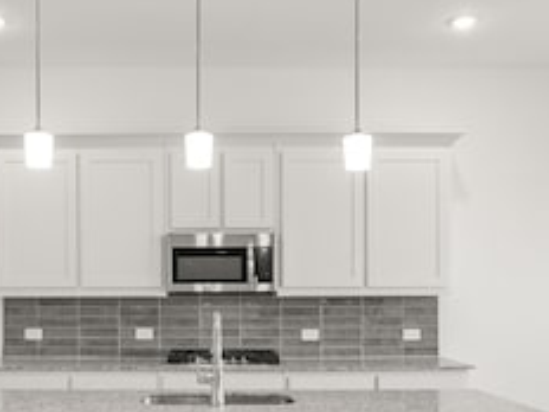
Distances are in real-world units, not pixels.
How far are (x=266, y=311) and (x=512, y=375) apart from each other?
178 cm

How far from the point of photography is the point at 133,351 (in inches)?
213

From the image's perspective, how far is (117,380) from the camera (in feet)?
15.7

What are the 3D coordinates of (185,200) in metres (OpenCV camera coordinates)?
(-0.58, -0.03, 5.19)

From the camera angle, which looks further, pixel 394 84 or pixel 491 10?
pixel 394 84

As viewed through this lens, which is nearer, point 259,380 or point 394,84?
point 259,380

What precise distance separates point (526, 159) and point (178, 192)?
247 centimetres

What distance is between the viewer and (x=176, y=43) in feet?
17.1

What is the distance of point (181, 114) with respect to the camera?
5689 mm

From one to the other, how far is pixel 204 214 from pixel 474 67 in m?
2.18

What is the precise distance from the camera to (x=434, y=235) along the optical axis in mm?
5323

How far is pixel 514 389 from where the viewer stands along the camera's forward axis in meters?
5.73

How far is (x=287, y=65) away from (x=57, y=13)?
172cm

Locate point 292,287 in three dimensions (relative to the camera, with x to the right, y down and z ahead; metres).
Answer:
(0.10, 0.53, 5.22)

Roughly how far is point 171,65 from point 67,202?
4.06ft

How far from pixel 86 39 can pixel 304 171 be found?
158cm

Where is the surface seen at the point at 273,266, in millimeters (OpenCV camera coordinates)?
(-18, 394, 5221)

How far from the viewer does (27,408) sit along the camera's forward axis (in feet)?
9.09

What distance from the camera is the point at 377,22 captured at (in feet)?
16.1

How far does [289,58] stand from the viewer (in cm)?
554
